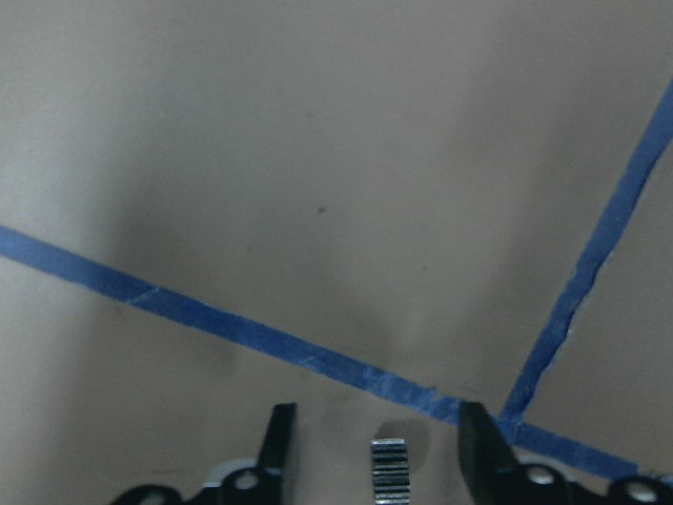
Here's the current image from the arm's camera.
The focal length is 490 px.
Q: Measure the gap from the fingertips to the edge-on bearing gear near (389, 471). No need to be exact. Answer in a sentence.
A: Measured at the fingertips, my distance to the edge-on bearing gear near (389, 471) is 3 centimeters.
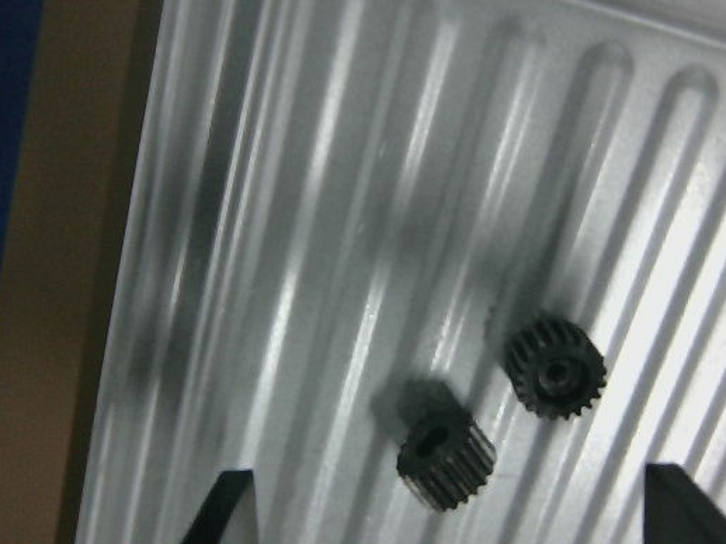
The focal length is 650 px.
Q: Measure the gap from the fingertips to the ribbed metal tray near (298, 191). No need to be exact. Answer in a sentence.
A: Measured at the fingertips, my distance to the ribbed metal tray near (298, 191) is 8 centimeters.
